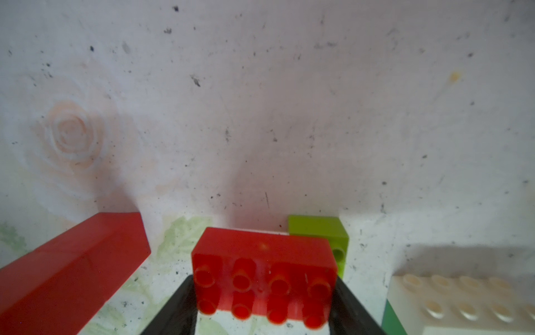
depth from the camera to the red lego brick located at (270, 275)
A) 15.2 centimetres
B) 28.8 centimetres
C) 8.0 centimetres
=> C
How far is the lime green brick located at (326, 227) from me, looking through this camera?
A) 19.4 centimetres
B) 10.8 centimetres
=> B
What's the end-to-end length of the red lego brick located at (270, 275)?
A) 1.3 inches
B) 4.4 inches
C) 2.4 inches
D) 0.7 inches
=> C
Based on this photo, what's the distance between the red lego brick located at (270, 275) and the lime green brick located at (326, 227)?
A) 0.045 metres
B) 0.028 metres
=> A
